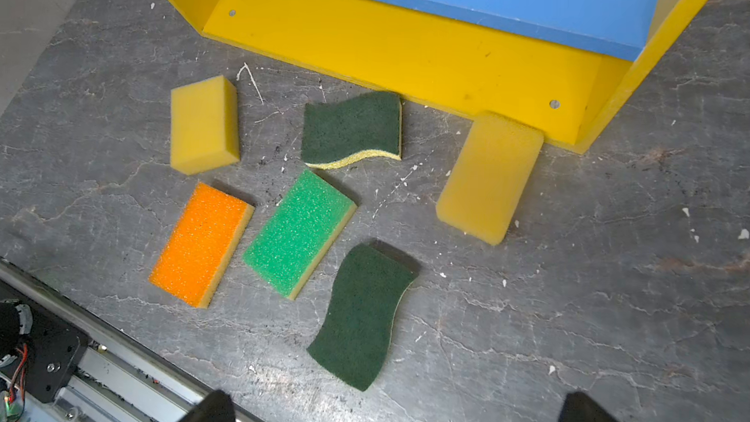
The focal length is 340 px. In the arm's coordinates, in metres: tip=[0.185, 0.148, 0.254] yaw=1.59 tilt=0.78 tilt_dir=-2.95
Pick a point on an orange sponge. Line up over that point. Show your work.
Orange sponge: at (203, 242)
Spot straight below the gripper: (438, 345)
Gap right in the image: about -0.249 m
Gap up in the image: about 0.099 m
Image right, in the arm's axes = (cos(yaw), sin(yaw)) = (cos(1.59), sin(1.59)) = (-0.019, 1.000)
Image up, in the arm's axes = (-sin(yaw), cos(yaw)) = (-1.000, -0.019)
Move = gap right * image right + gap up * image up = -0.249 * (-0.019, 1.000) + 0.099 * (-1.000, -0.019) = (-0.094, -0.251) m
New position = tip + move = (0.185, 0.148) + (-0.094, -0.251) = (0.091, -0.103) m
Length of the move = sqrt((-0.094)^2 + (-0.251)^2) = 0.268 m
Lined up before the move (within 0.02 m)? 0.268 >= 0.02, so no
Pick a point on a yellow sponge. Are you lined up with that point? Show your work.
Yellow sponge: at (490, 174)
Spot straight below the gripper: (438, 345)
Gap right in the image: about 0.057 m
Gap up in the image: about 0.149 m
Image right, in the arm's axes = (cos(yaw), sin(yaw)) = (cos(1.59), sin(1.59)) = (-0.019, 1.000)
Image up, in the arm's axes = (-sin(yaw), cos(yaw)) = (-1.000, -0.019)
Move = gap right * image right + gap up * image up = 0.057 * (-0.019, 1.000) + 0.149 * (-1.000, -0.019) = (-0.150, 0.054) m
New position = tip + move = (0.185, 0.148) + (-0.150, 0.054) = (0.035, 0.202) m
Length of the move = sqrt((-0.150)^2 + 0.054^2) = 0.159 m
Lined up (within 0.02 m)? 0.159 >= 0.02, so no
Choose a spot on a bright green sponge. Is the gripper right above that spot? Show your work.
Bright green sponge: at (295, 238)
Spot straight below the gripper: (438, 345)
Gap right in the image: about -0.143 m
Gap up in the image: about 0.099 m
Image right, in the arm's axes = (cos(yaw), sin(yaw)) = (cos(1.59), sin(1.59)) = (-0.019, 1.000)
Image up, in the arm's axes = (-sin(yaw), cos(yaw)) = (-1.000, -0.019)
Move = gap right * image right + gap up * image up = -0.143 * (-0.019, 1.000) + 0.099 * (-1.000, -0.019) = (-0.096, -0.145) m
New position = tip + move = (0.185, 0.148) + (-0.096, -0.145) = (0.089, 0.003) m
Length of the move = sqrt((-0.096)^2 + (-0.145)^2) = 0.174 m
Lined up (within 0.02 m)? 0.174 >= 0.02, so no
